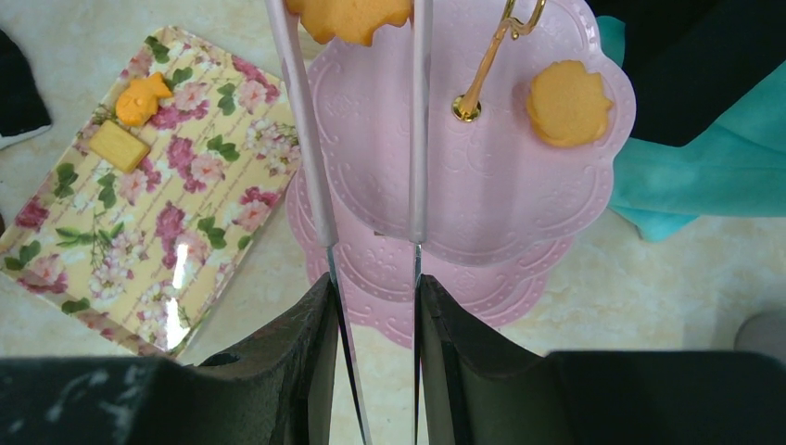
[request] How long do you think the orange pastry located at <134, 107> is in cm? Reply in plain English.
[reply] Measured along its longest side, the orange pastry located at <134, 107> is about 6.1 centimetres.
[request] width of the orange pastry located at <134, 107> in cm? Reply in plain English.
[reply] To grasp the orange pastry located at <134, 107>, the gripper must open about 3.6 centimetres.
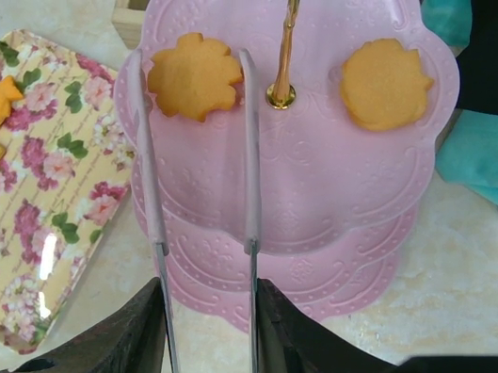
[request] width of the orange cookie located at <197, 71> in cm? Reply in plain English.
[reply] To grasp the orange cookie located at <197, 71>, the gripper must open about 4.1 centimetres.
